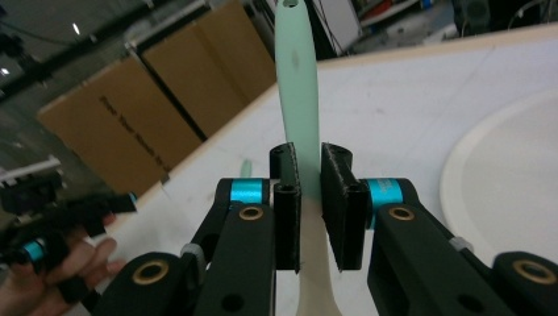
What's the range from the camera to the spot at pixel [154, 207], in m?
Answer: The camera is 0.49 metres from the spot at pixel [154, 207].
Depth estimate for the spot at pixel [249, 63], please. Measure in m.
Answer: Somewhere near 2.01 metres.
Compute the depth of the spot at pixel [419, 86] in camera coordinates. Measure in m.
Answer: Its depth is about 0.35 metres.
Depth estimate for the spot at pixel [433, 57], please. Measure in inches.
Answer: I'd say 15 inches.
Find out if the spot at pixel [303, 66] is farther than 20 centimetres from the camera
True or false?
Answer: false
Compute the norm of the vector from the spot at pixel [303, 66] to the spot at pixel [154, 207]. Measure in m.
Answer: About 0.45 metres, straight-line.
